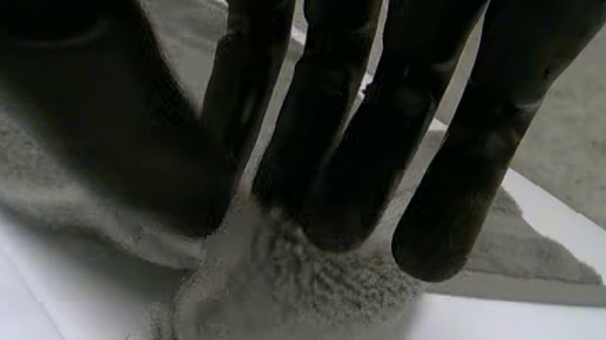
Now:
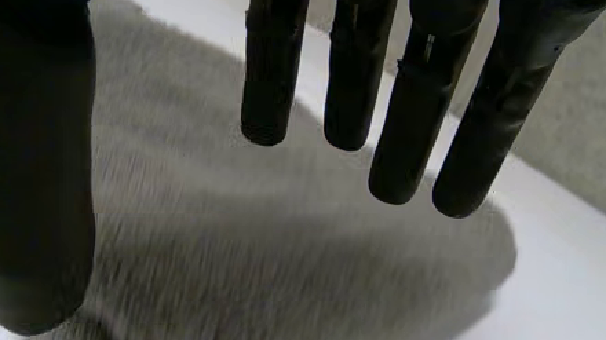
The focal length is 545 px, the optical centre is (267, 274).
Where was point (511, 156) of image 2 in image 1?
hidden
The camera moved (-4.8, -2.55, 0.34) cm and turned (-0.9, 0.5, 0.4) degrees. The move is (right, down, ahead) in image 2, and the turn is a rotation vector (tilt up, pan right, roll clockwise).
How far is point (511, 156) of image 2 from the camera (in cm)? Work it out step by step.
Same point in image 1: hidden, so can't triangulate
Estimated depth ≈ 59.7 cm
